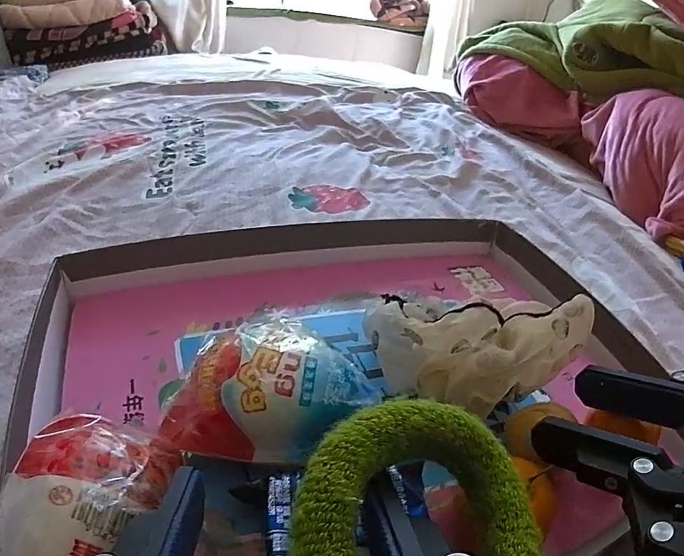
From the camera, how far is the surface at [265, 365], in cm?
14 cm
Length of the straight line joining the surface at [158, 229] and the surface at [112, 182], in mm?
104 mm
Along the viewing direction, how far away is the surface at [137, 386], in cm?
18 cm
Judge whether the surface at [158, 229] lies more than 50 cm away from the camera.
No
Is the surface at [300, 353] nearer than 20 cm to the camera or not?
Yes
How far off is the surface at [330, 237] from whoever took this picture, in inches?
11 in
